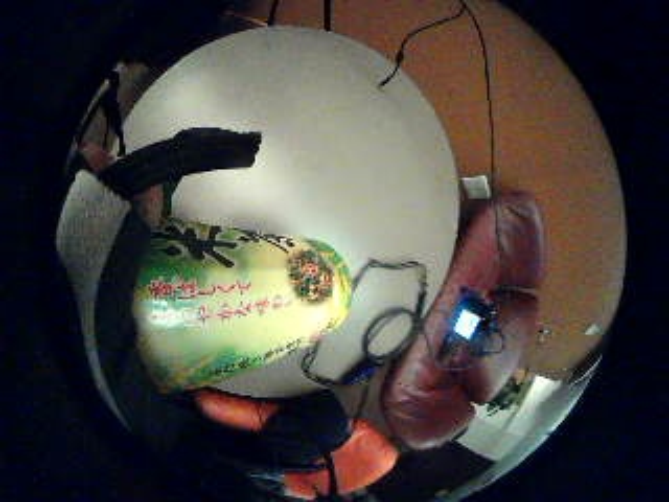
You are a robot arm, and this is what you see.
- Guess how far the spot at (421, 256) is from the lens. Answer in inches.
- Close to 13.9 inches.
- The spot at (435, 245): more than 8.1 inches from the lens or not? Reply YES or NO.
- YES
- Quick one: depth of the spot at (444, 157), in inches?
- Around 15.0 inches.
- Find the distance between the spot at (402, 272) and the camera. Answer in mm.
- Depth: 334 millimeters.
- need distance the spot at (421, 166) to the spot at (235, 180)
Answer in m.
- approx 0.384 meters
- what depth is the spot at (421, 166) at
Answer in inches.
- Approximately 13.1 inches.
